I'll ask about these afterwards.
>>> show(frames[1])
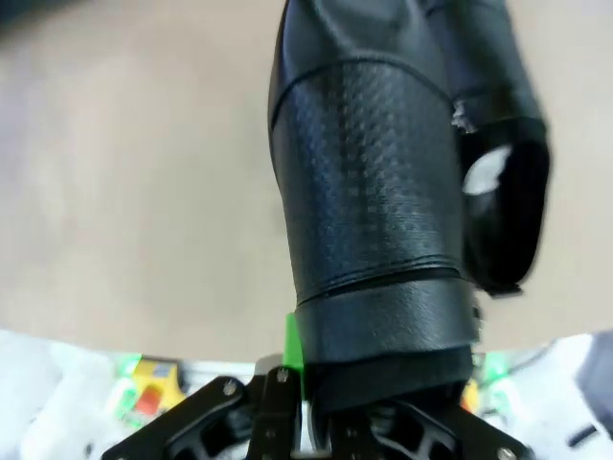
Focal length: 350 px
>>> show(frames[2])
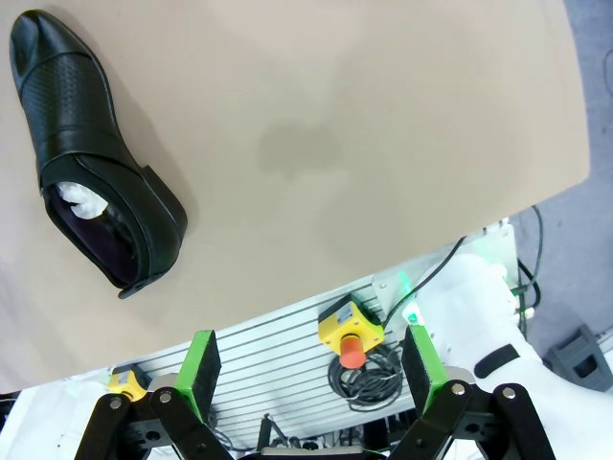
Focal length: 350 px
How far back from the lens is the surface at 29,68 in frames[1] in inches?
9.6 inches, roughly.
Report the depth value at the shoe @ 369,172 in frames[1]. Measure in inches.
About 3.6 inches.
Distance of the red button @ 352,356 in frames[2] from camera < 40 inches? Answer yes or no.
Yes.
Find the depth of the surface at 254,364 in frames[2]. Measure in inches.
Approximately 24.8 inches.
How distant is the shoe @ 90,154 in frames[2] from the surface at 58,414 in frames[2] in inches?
I'd say 30.2 inches.
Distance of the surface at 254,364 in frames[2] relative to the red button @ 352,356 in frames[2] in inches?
It's about 9.3 inches.
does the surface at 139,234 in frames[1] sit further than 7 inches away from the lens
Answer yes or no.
Yes.
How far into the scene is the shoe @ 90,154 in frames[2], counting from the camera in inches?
It's about 8.0 inches away.
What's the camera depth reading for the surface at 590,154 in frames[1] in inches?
About 9.9 inches from the camera.
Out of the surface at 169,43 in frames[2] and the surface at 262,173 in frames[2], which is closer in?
Going with the surface at 169,43 in frames[2].
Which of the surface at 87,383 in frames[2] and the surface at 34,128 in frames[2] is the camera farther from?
My answer is the surface at 87,383 in frames[2].
